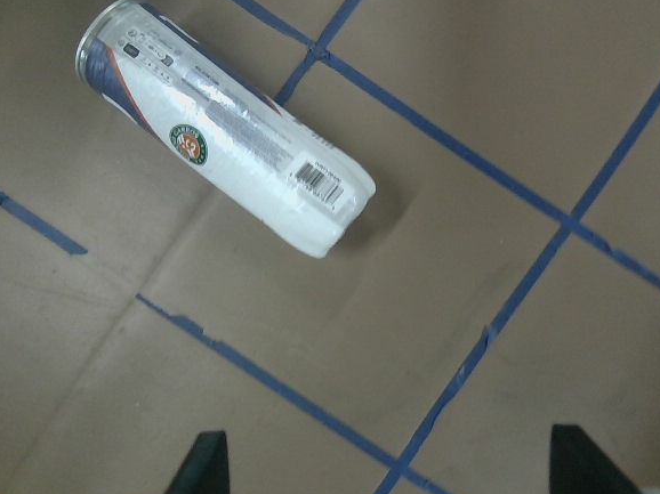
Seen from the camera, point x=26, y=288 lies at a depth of 43.4 cm.
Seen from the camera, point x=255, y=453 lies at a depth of 42.8 cm.
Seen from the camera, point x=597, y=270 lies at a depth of 41.0 cm.
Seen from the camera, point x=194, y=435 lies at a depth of 43.0 cm.
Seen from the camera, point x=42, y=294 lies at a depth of 43.3 cm.
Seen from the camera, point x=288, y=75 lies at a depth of 42.0 cm.
